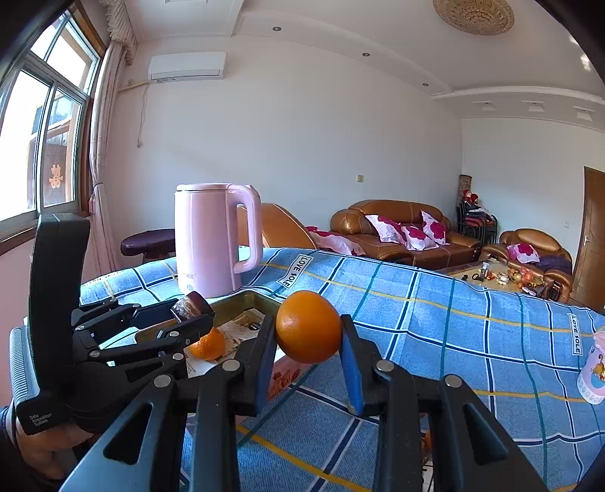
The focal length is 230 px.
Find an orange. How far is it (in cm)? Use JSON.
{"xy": [307, 323], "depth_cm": 10.4}
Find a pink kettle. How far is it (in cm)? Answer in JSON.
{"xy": [208, 267], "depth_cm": 41.0}
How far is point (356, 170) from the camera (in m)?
2.660
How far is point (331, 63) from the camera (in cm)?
210.8
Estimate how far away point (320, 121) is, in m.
2.311
